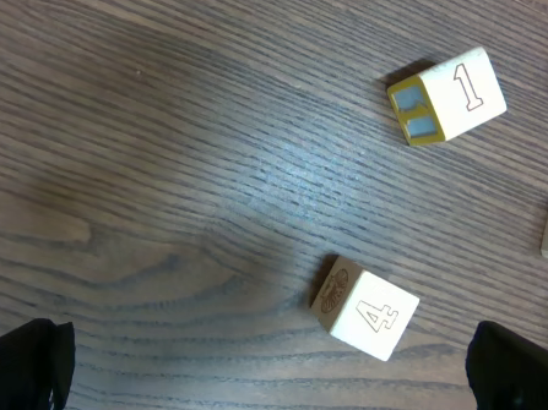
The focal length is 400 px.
What's the pale block near (x=364, y=307)'s width?
A. 39 millimetres
B. 59 millimetres
C. 25 millimetres
D. 16 millimetres
A. 39 millimetres
What depth does the camera see the pale block near (x=364, y=307) at?
A. 240 millimetres
B. 74 millimetres
C. 110 millimetres
D. 162 millimetres
D. 162 millimetres
